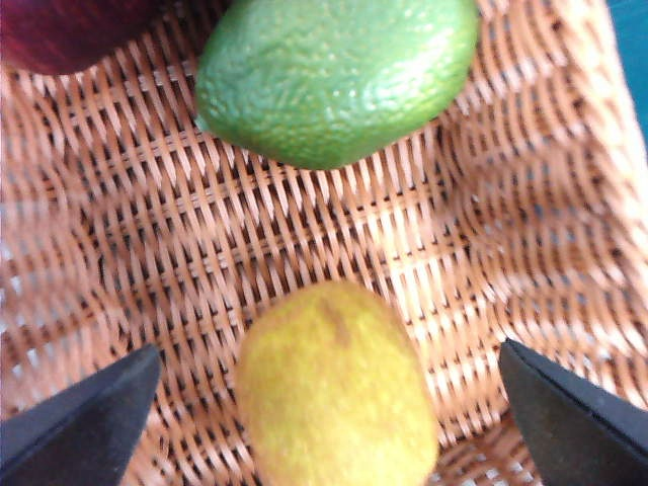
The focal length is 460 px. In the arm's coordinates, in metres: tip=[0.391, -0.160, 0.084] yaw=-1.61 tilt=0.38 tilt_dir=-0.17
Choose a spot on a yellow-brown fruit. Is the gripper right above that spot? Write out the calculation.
Yellow-brown fruit: pixel (334, 389)
Going straight down, the gripper lands at: (334, 350)
Error right in the picture ~ 0.000 m
Error up in the picture ~ -0.010 m
Picture right, in the arm's axes = (cos(yaw), sin(yaw)) = (cos(-1.61), sin(-1.61)) = (-0.039, -0.999)
Picture up, in the arm's axes = (-sin(yaw), cos(yaw)) = (0.999, -0.039)
Move = error right * picture right + error up * picture up = 0.000 * (-0.039, -0.999) + (-0.010) * (0.999, -0.039) = (-0.010, 0.000) m
Goal = tip + move = (0.391, -0.160) + (-0.010, 0.000) = (0.381, -0.160) m
Distance to move = sqrt((-0.010)**2 + 0.000**2) = 0.010 m
Lined up (within 0.02 m)? 0.010 < 0.02, so yes
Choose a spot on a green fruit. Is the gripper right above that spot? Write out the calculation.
Green fruit: pixel (334, 82)
Going straight down, the gripper lands at: (334, 350)
Error right in the picture ~ 0.001 m
Error up in the picture ~ 0.073 m
Picture right, in the arm's axes = (cos(yaw), sin(yaw)) = (cos(-1.61), sin(-1.61)) = (-0.039, -0.999)
Picture up, in the arm's axes = (-sin(yaw), cos(yaw)) = (0.999, -0.039)
Move = error right * picture right + error up * picture up = 0.001 * (-0.039, -0.999) + 0.073 * (0.999, -0.039) = (0.073, -0.004) m
Goal = tip + move = (0.391, -0.160) + (0.073, -0.004) = (0.464, -0.164) m
Distance to move = sqrt(0.073**2 + (-0.004)**2) = 0.073 m
Lined up (within 0.02 m)? 0.073 >= 0.02, so no
